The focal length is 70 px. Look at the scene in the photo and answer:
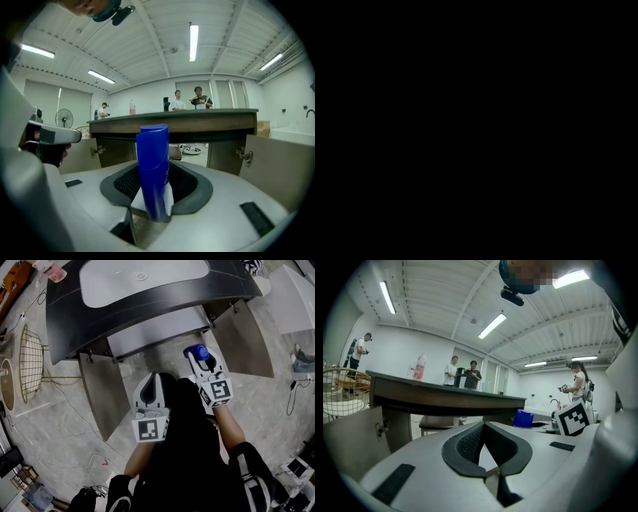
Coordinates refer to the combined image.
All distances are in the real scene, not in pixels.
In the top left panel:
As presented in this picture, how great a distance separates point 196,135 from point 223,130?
84mm

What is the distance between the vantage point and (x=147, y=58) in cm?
194.4

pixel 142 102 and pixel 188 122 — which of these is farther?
pixel 142 102

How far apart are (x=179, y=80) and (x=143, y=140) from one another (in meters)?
3.569

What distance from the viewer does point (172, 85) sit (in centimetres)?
299.4

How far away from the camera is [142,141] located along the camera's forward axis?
0.233 ft

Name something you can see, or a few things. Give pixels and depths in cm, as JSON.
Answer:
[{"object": "blue bottle", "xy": [153, 167], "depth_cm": 7.1}]

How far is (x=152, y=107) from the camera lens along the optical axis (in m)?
3.244

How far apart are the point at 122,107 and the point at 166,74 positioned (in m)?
2.698

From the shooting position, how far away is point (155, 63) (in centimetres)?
218.2

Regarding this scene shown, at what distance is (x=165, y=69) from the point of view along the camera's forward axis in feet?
7.786

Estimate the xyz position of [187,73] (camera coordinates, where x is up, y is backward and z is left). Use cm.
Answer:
(204.5, -255.3, -121.4)

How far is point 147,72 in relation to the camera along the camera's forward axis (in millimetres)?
2669

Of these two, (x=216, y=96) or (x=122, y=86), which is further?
(x=122, y=86)

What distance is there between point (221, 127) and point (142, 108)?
337.6 centimetres

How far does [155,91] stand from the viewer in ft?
10.489

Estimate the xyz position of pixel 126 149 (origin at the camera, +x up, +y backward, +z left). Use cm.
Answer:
(-22.1, -59.6, 26.9)

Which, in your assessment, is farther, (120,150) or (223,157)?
(120,150)
